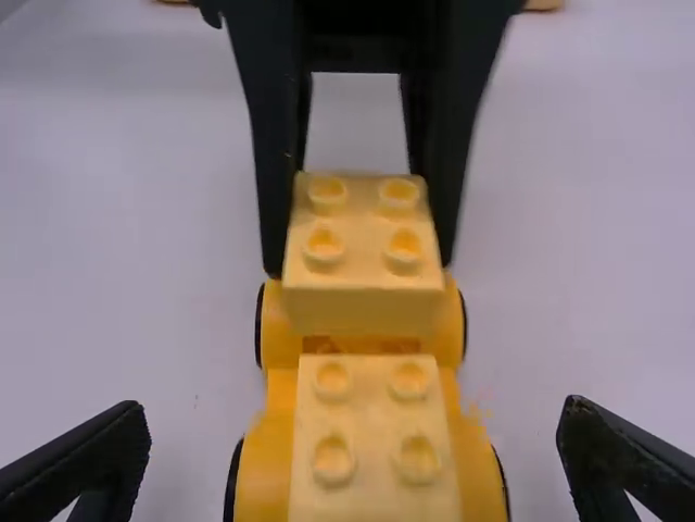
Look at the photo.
> distance from the yellow block located at x=365, y=306 to the spot at x=344, y=334? Report lengths in m.
0.011 metres
> Let me know the depth of the spot at x=618, y=152. Report lengths in m.
0.229 metres
> How far off is the yellow block located at x=365, y=306 from whoever took this picture? Report lengths in m.
0.087 metres
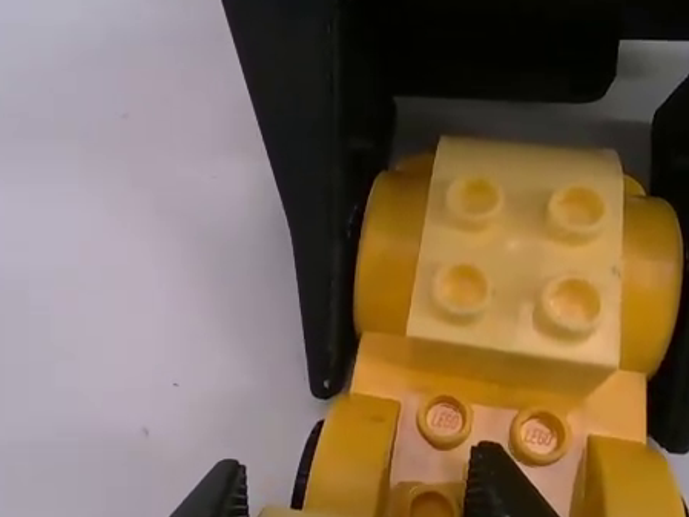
> distance from the car located at x=517, y=249 to the spot at x=471, y=306? Report lengths in m.
0.013 metres
> Let me know the depth of the car located at x=517, y=249. Report lengths in m.
0.098 metres
> How far off is the spot at x=517, y=256 from whoever took this picture? Report lengths in m.
0.097 metres
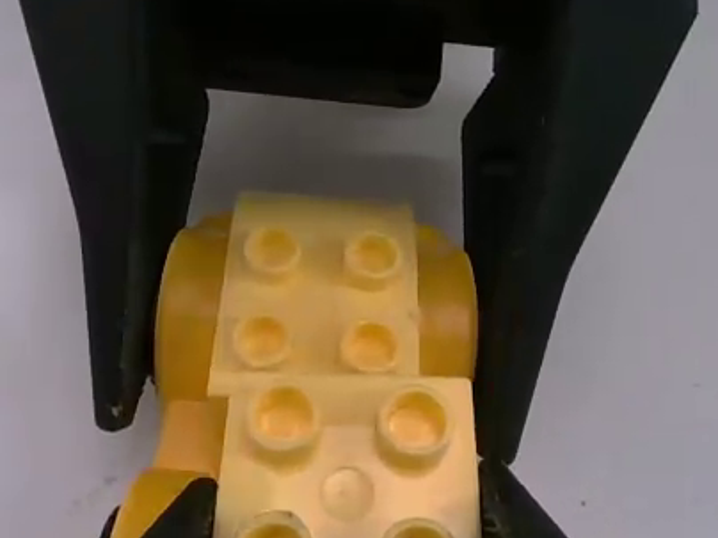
> distance from the yellow studded block located at x=349, y=485 to the spot at x=128, y=183? Report lengths in m.
0.055 metres
> Let me know the depth of the spot at x=269, y=418. Report lengths in m.
0.090 metres
> How far off is the spot at x=48, y=75 from whoever took this picture? Report lengths in m.
0.097 metres
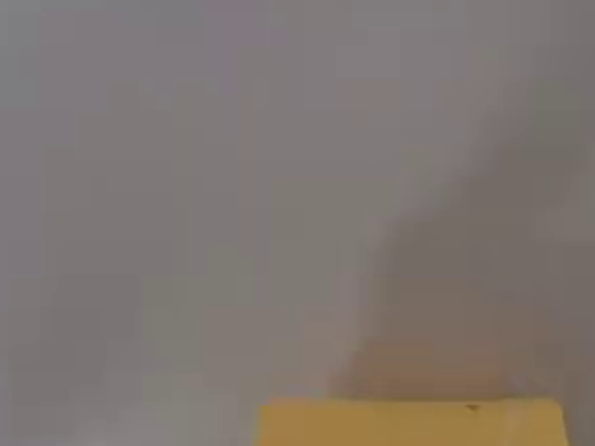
> distance from the spot at x=178, y=293 to the spot at x=285, y=381? Report lengths in m.
0.018 metres
> Let me know the depth of the spot at x=266, y=242. Report lengths in m.
0.098 metres
> How far off is the spot at x=528, y=340 from whoever took this picture? Report lengths in m.
0.094 metres
